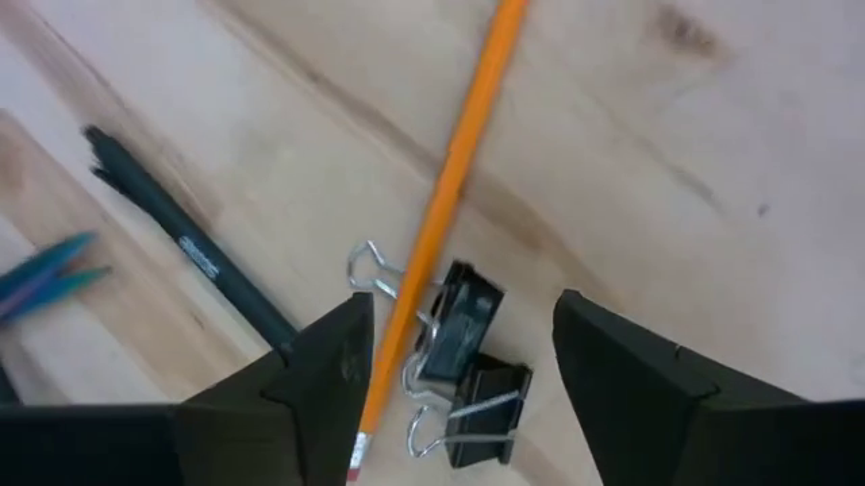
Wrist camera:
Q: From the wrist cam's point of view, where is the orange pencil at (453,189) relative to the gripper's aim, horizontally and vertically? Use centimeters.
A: left 0.4 and up 2.4
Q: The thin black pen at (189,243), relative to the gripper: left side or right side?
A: left
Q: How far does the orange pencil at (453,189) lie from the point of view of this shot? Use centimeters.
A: 13.3
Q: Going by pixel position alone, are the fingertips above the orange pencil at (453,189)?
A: no
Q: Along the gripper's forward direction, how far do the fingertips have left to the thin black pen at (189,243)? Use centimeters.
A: 5.6
